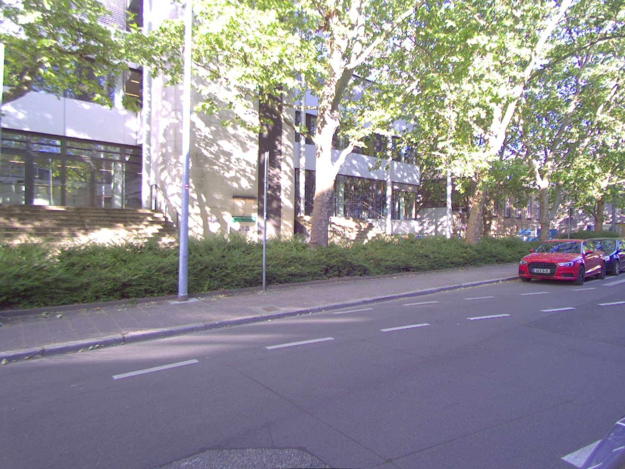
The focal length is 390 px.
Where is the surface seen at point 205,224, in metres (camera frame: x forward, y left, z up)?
(16.95, 4.65, 0.43)

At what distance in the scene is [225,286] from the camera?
8.94m

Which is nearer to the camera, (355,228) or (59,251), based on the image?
(59,251)

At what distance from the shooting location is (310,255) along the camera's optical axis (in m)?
10.9

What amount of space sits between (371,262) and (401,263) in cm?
116

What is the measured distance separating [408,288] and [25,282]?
822 cm

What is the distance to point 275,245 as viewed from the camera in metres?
10.9

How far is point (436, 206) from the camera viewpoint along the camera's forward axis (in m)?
43.5

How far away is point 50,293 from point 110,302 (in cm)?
96

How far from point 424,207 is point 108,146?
103 feet

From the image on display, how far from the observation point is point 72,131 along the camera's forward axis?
58.8 feet

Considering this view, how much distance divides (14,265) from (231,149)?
11.6m

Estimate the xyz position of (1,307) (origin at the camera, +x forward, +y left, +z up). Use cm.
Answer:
(646, 512, -115)

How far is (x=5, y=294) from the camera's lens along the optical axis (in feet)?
21.2

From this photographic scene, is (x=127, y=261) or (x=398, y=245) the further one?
(x=398, y=245)

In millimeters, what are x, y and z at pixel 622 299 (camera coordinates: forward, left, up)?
(8921, -7188, -1443)

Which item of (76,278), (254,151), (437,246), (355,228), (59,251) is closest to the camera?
(76,278)

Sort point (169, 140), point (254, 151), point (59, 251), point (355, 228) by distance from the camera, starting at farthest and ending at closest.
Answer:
point (355, 228) > point (254, 151) > point (169, 140) > point (59, 251)

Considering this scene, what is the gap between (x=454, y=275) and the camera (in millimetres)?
13080

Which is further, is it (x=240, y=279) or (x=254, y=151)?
(x=254, y=151)

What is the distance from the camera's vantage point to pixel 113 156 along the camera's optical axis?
65.8ft

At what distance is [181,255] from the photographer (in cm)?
801

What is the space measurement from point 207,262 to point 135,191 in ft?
48.6
